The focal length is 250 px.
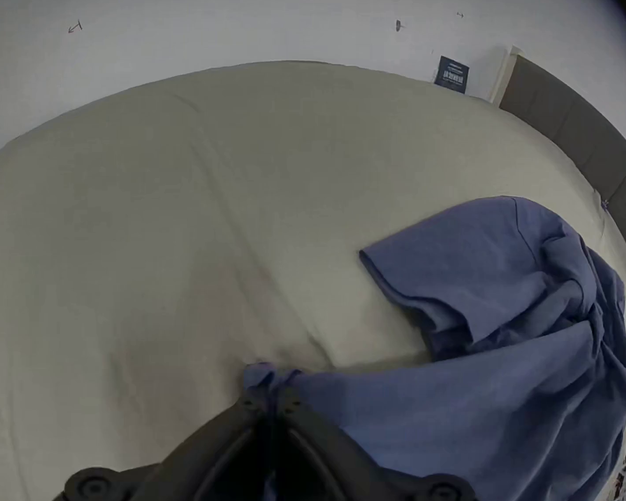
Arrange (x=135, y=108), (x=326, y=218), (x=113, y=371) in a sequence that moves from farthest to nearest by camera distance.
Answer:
(x=135, y=108), (x=326, y=218), (x=113, y=371)

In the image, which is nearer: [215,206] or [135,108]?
[215,206]

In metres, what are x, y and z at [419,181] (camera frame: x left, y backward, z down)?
(-0.106, -0.231, -0.069)

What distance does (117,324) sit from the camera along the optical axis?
10.7 cm

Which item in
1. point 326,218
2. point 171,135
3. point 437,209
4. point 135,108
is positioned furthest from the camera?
point 135,108

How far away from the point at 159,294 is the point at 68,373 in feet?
0.253

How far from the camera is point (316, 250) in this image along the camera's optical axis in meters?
0.158

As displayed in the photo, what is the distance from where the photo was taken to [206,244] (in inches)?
5.88

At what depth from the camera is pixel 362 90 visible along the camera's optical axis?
0.433 meters

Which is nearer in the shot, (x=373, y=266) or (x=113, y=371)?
(x=113, y=371)

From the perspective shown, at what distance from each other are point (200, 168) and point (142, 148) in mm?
104

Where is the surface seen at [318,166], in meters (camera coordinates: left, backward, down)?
(-0.007, -0.218, -0.075)

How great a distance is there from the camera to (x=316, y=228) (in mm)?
169

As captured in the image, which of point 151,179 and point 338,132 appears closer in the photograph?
point 151,179

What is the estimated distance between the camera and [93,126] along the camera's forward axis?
296mm

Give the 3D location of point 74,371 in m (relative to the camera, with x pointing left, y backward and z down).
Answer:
(0.133, -0.083, 0.064)

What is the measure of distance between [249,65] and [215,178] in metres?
0.578

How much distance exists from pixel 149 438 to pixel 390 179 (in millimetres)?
258

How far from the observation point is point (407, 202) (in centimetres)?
20.5

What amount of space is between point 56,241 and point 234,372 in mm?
195

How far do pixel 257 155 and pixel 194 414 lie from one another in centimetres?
21.0

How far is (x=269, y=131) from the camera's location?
25.7cm

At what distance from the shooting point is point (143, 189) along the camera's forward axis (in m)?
0.179
